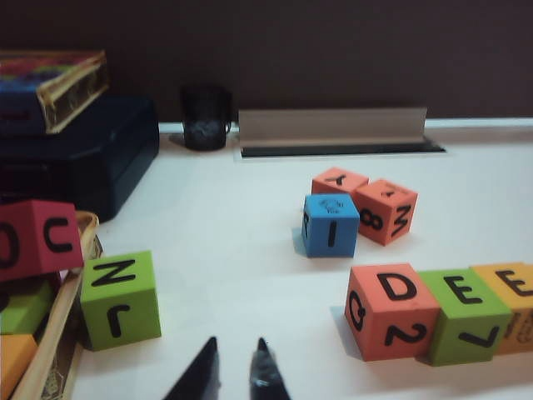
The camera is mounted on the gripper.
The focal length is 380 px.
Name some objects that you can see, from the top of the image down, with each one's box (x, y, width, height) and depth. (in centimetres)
black mug: [180, 85, 52, 66]; 64.0 cm
black case: [0, 96, 159, 126]; 41.6 cm
orange letter block: [311, 168, 58, 32]; 45.1 cm
red letter block: [354, 179, 63, 66]; 40.7 cm
blue letter block: [301, 193, 59, 65]; 38.1 cm
red letter block: [0, 200, 83, 82]; 25.7 cm
wooden tray: [10, 211, 92, 189]; 23.7 cm
green letter block: [81, 252, 80, 98]; 27.7 cm
orange letter block: [471, 262, 62, 92]; 29.8 cm
red letter block: [345, 263, 95, 98]; 26.8 cm
green letter block: [419, 269, 92, 97]; 26.7 cm
green letter block: [0, 278, 54, 56]; 25.8 cm
orange letter block: [0, 334, 37, 66]; 22.4 cm

